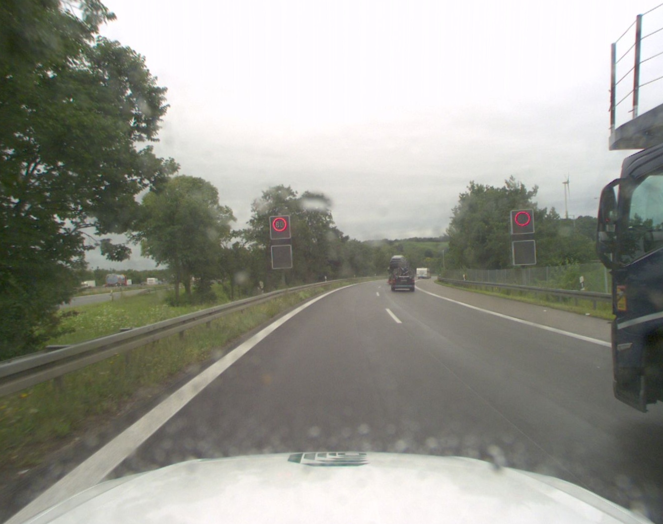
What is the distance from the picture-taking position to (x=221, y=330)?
11.5 meters

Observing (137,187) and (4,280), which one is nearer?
(4,280)

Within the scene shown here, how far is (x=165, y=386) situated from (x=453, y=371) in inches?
169

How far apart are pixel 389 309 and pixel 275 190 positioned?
806 inches

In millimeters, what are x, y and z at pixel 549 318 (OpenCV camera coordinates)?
(7292, 1873, 16353)

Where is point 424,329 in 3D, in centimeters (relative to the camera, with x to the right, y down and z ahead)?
(252, 183, 1312)

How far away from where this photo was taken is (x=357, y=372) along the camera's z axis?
743 cm

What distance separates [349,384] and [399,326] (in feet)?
24.9

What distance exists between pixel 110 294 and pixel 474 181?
47177 millimetres

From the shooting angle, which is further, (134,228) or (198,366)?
(134,228)

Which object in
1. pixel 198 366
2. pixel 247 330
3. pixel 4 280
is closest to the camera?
pixel 198 366

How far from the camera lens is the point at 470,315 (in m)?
17.3

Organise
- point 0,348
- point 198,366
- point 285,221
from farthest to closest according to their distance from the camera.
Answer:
point 285,221 > point 0,348 > point 198,366

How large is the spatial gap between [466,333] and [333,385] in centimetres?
668

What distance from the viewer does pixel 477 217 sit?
170ft

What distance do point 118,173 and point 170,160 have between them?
1066 millimetres

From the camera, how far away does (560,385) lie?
6.54m

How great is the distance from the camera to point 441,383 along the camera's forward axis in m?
6.67

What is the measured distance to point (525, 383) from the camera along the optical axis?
667 centimetres

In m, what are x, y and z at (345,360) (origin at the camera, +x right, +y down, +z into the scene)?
(0.23, 1.68, 8.24)

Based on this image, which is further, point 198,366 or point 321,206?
point 321,206

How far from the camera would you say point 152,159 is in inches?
379

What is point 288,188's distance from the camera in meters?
37.9
